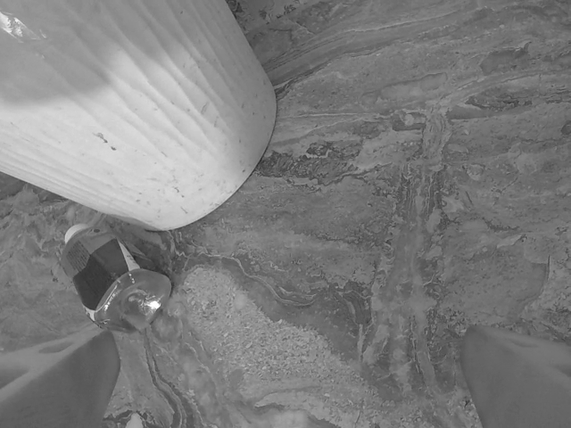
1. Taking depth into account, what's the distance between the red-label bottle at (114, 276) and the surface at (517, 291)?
10.6 inches
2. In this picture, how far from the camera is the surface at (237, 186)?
12.7 inches
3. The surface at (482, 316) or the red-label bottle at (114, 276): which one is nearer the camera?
The surface at (482, 316)
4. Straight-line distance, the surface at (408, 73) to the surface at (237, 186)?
7.0 inches
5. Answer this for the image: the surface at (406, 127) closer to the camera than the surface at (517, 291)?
No
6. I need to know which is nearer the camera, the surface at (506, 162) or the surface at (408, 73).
The surface at (506, 162)
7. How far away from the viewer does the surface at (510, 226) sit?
8.3 inches
